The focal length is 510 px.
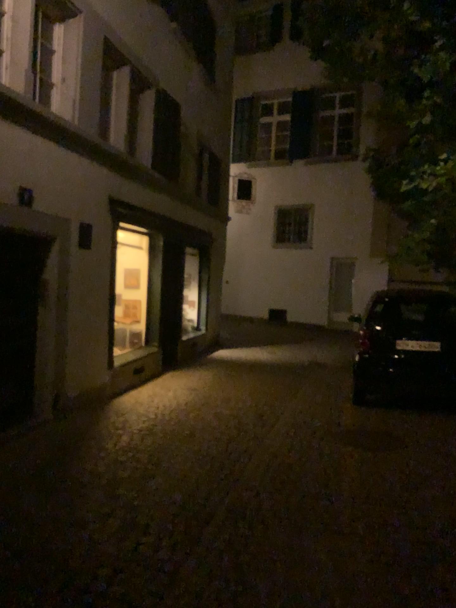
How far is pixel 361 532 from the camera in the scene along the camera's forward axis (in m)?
3.26

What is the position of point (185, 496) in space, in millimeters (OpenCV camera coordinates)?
(-304, 1447, 3719)

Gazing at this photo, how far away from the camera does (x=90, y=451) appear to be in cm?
444

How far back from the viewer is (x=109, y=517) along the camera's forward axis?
10.9 ft

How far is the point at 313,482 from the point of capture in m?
4.07

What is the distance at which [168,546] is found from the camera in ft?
10.00

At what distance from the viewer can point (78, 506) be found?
11.3 feet

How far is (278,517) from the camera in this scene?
345 centimetres

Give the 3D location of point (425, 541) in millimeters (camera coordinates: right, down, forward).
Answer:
(1220, 1504, 3152)

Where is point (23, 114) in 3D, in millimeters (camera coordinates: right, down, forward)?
(-1764, -1590, 4438)

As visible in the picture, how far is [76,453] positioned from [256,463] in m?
1.55

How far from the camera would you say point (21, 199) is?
4398 mm

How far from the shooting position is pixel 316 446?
492 cm

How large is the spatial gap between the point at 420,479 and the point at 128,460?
240 cm
